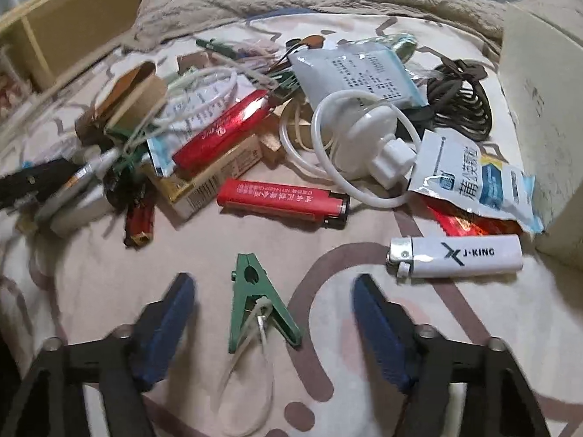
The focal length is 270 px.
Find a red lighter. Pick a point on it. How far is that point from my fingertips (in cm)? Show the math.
Where the fingertips would meet: at (277, 282), depth ≈ 12.9 cm
Red lighter: at (312, 204), depth ≈ 14.5 cm
Ahead = object depth − fingertip depth = 14.5 − 12.9 = 1.6 cm
Right of the fingertips ≈ 1.9 cm
Down from the fingertips ≈ -3.9 cm
Distance = √(ahead² + right² + down²) = √(1.6² + 1.9² + (-3.9)²) = 4.6 cm
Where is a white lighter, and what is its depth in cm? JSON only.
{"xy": [419, 257], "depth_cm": 11.5}
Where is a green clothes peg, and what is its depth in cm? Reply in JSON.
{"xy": [252, 284], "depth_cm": 12.0}
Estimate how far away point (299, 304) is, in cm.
12.0
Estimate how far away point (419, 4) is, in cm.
32.1
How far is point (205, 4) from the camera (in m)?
0.475
